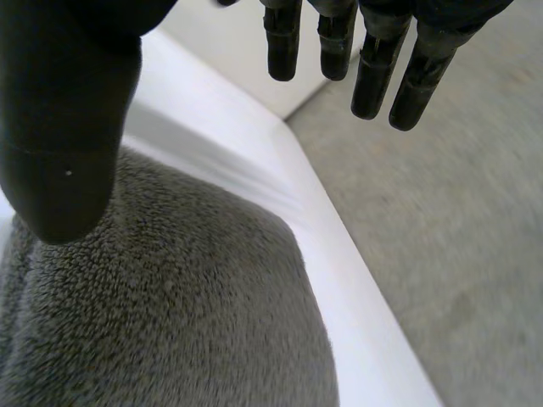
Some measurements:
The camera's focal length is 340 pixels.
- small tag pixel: Not in view.
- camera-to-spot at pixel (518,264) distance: 500 millimeters.
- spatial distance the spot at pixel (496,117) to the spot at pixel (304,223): 385 millimeters.
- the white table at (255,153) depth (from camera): 588 millimeters.
